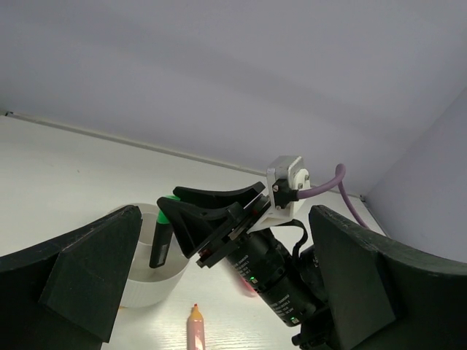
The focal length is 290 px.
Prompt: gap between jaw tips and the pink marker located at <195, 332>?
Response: 36.0 cm

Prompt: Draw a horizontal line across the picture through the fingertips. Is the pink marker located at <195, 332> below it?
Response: yes

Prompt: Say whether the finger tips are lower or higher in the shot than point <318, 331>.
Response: higher

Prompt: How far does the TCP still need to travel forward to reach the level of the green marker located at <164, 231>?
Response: 9.2 cm

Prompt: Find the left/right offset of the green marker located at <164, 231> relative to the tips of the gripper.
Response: left 8.2 cm

